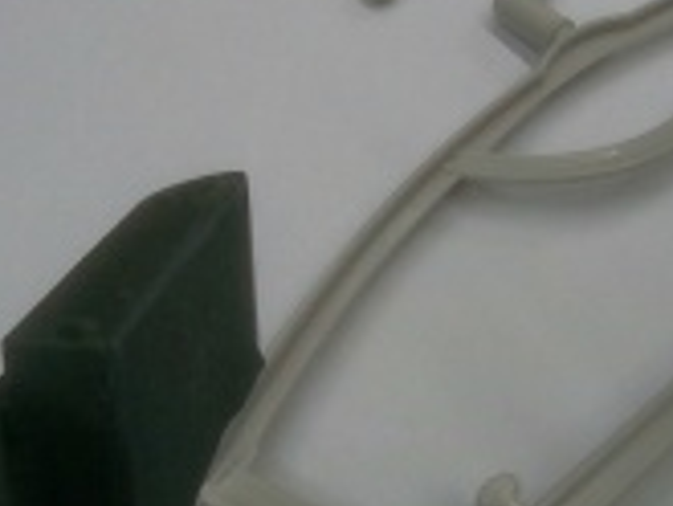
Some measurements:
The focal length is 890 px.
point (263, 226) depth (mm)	240
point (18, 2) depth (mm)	290
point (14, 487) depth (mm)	68
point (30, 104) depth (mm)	267
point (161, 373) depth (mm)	79
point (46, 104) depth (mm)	267
